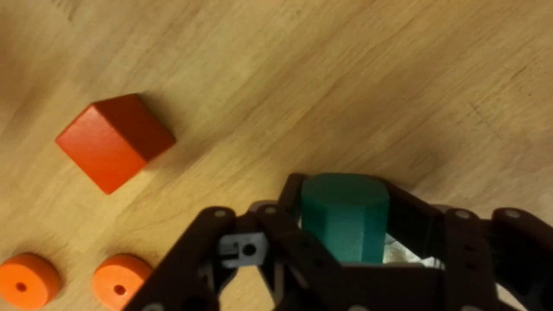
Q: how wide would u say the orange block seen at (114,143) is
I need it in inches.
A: 1.6 inches.
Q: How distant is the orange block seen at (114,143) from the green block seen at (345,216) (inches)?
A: 4.0 inches.
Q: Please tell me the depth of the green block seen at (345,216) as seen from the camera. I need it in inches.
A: 5.1 inches.
